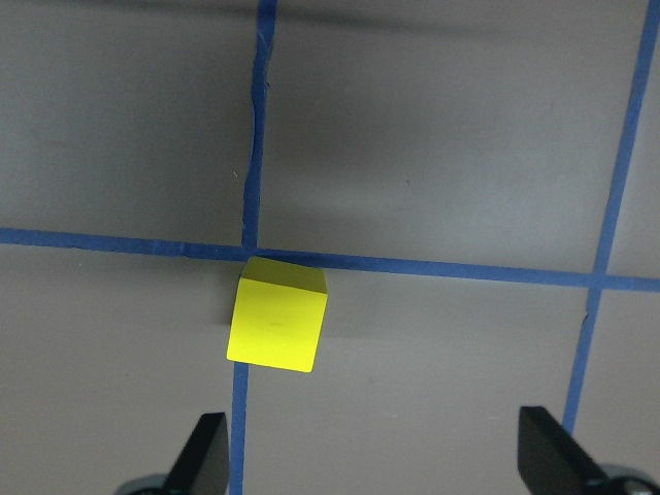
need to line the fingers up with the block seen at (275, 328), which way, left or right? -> Left.
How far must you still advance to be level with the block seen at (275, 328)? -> 10.2 centimeters.
